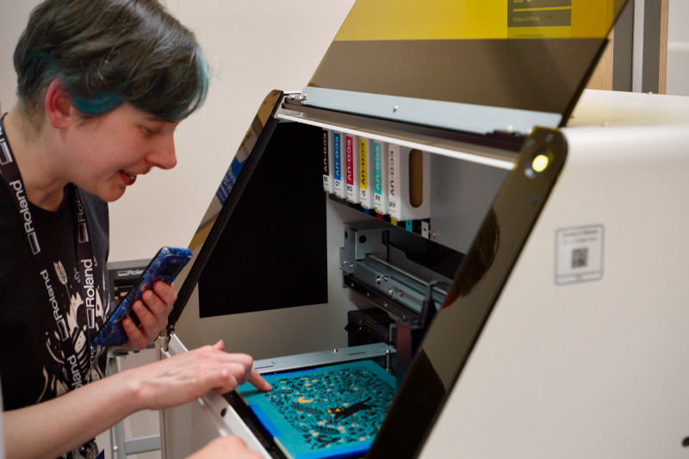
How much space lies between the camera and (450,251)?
135 centimetres

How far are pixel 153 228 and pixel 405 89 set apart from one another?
2430mm

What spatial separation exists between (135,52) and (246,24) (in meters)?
2.40

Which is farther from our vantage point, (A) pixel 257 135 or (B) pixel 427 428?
(A) pixel 257 135

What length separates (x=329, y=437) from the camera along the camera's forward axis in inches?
41.9

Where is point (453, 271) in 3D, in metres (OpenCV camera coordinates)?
(0.22, 0.08, 1.31)

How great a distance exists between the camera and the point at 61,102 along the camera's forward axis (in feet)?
3.72

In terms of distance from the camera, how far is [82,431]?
1101 millimetres

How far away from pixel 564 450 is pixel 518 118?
0.43 m

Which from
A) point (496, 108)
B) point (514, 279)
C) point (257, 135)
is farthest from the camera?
point (257, 135)

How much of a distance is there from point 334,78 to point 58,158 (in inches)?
22.9

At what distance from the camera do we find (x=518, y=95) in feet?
2.95

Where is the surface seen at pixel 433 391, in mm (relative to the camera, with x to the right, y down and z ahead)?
(107, 195, 795)

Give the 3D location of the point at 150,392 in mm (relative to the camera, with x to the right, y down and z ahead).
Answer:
(-325, 272, 1108)

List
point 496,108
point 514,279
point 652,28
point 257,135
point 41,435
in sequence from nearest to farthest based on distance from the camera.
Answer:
point 514,279 < point 496,108 < point 41,435 < point 257,135 < point 652,28

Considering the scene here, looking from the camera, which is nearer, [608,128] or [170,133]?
[608,128]

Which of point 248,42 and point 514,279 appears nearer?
point 514,279

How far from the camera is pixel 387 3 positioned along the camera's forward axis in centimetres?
146

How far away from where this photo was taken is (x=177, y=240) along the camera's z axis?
134 inches

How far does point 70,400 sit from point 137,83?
54 cm

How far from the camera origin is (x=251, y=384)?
1.27 meters

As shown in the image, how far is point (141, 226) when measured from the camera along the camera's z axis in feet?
10.8

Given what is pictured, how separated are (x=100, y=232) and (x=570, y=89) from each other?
3.58 feet
